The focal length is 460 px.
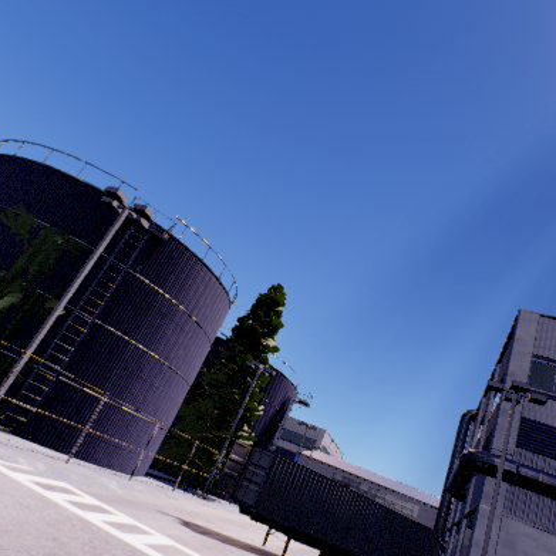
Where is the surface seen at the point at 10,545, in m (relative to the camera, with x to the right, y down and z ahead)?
(-4.33, 4.37, 7.64)

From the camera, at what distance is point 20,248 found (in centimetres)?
2312

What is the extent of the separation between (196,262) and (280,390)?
70.6ft

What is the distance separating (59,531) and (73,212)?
18.0 meters

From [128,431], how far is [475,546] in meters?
17.8

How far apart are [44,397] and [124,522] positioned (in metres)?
10.8

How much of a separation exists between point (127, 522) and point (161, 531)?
1.44m

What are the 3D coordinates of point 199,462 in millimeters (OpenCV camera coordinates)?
(-5367, 12937, 31945)

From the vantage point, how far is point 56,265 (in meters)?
23.2

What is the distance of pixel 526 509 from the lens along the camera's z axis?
18917 mm

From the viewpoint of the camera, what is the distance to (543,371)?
854 inches

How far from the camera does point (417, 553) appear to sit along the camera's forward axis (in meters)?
22.3

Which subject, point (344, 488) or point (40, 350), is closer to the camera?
point (344, 488)

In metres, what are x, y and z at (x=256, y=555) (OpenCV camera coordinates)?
(-0.80, 10.93, 17.84)

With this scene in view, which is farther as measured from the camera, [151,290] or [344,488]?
[151,290]

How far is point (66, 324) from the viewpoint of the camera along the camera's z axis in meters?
22.5

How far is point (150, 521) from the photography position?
50.0 ft

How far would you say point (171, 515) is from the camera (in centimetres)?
1856

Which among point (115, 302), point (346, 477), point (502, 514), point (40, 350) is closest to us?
point (502, 514)

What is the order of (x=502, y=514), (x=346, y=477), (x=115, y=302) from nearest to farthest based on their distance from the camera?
(x=502, y=514) → (x=115, y=302) → (x=346, y=477)

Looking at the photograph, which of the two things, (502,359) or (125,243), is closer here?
(125,243)

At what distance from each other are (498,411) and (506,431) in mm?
2319

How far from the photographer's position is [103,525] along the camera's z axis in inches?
464
